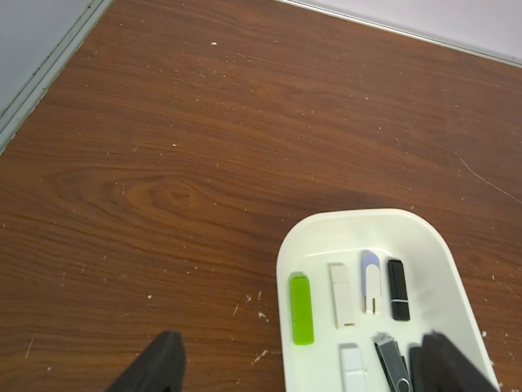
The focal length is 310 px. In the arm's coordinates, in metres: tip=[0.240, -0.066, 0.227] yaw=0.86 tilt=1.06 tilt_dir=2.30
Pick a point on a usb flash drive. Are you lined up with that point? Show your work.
Usb flash drive: pixel (394, 266)
Where the gripper would land, going straight down: (249, 360)
Gap right in the picture ≈ 0.143 m
Gap up in the picture ≈ 0.079 m
Picture right, in the arm's axes = (cos(yaw), sin(yaw)) = (cos(0.86), sin(0.86)) = (0.652, 0.758)
Picture up, in the arm's axes = (-sin(yaw), cos(yaw)) = (-0.758, 0.652)
Move = gap right × picture right + gap up × picture up = 0.143 × (0.652, 0.758) + 0.079 × (-0.758, 0.652) = (0.033, 0.160) m
Target = tip + move = (0.240, -0.066) + (0.033, 0.160) = (0.273, 0.094) m
Distance to move = √(0.033² + 0.160²) = 0.163 m
Lined up (within 0.02 m)? 0.163 ≥ 0.02, so no
